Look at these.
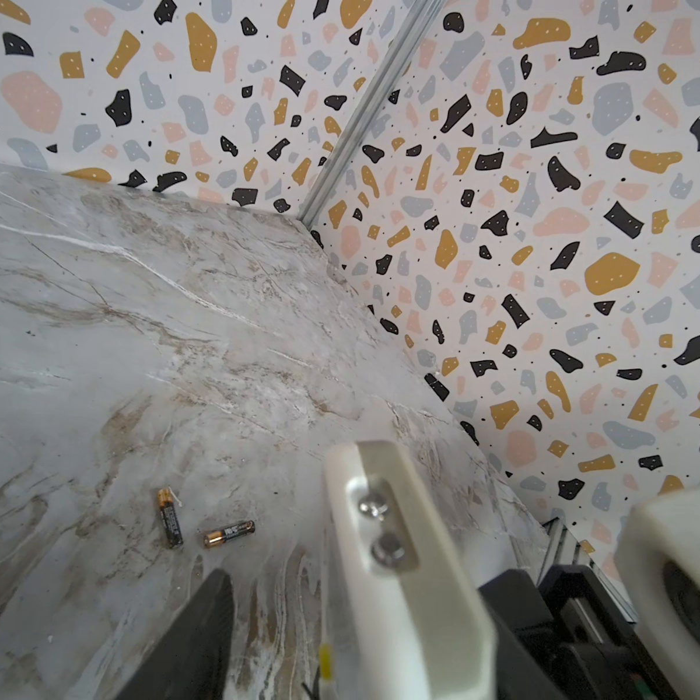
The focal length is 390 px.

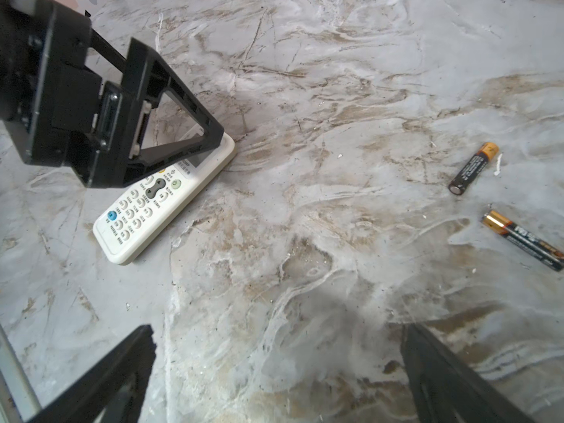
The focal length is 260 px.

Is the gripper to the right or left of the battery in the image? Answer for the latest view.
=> left
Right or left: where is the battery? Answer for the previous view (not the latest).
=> left
